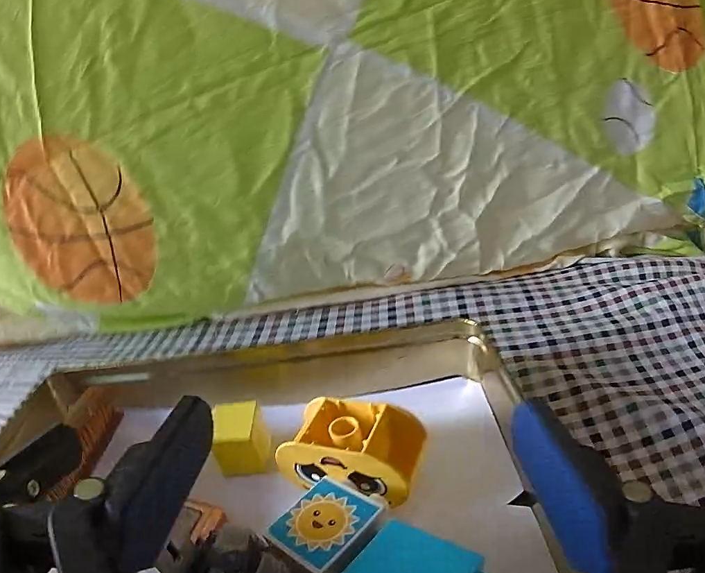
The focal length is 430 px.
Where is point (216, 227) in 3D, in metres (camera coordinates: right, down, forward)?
(-0.104, -0.045, 0.314)

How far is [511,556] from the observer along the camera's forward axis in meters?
0.137

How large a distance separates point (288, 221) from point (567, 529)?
282 millimetres

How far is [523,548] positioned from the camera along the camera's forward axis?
0.456ft

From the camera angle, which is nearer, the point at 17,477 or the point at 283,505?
the point at 17,477

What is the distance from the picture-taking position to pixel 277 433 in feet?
0.762

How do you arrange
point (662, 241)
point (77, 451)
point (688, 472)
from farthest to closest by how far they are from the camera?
point (662, 241)
point (688, 472)
point (77, 451)

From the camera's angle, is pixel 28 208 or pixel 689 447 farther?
pixel 28 208

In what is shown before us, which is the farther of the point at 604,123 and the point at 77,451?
the point at 604,123

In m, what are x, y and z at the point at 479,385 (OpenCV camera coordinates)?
(0.073, 0.057, 0.234)

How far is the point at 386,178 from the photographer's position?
0.310 meters

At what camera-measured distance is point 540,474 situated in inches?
3.52

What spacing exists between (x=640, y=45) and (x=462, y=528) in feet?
1.289

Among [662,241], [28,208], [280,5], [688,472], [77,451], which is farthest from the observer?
[662,241]

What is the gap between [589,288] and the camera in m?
0.308

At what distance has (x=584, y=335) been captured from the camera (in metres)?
0.262

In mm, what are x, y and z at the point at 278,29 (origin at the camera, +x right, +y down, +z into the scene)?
(-53, -181, 259)

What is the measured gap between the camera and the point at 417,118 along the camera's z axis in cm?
29.3

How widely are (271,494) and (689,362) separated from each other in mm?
274

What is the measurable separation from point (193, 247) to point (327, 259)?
0.107 m

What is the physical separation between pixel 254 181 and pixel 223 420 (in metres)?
0.175

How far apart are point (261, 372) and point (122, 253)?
0.564 feet

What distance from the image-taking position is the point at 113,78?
25.7 centimetres
